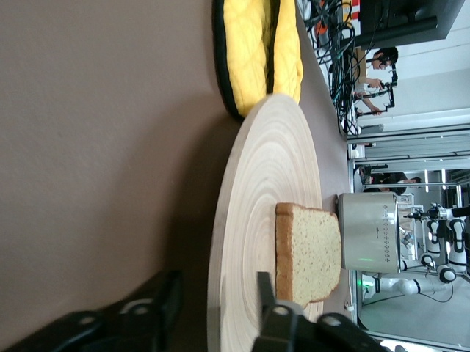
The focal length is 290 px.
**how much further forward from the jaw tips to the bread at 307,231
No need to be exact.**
For the fingertips to be even with the bread at 307,231, the arm must advance 6in.

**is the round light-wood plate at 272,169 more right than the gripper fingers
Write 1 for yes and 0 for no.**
1

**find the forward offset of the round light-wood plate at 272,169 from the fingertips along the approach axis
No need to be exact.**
The gripper's remaining advance to be level with the round light-wood plate at 272,169 is 5in.

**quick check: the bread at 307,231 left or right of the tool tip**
Aligning the TCP with the bread at 307,231 requires a shift to the right.

